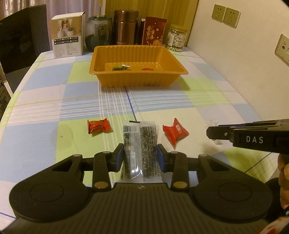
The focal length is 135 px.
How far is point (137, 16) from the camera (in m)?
0.487
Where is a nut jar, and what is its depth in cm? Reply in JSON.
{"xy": [176, 40], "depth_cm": 60.7}
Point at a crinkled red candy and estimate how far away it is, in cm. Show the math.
Pixel: (98, 125)
Edge pixels: (87, 127), (110, 125)
Size in the image = √((110 - 87)² + (127 - 125)²) = 23 px
True size ≈ 4.7 cm
Depth = focal length · true size / size in the image = 135 · 4.7 / 23 = 27.6 cm
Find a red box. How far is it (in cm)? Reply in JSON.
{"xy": [153, 31], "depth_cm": 55.1}
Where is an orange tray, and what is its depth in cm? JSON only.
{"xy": [137, 82], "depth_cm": 37.3}
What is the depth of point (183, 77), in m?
0.466
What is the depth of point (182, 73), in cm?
35.5
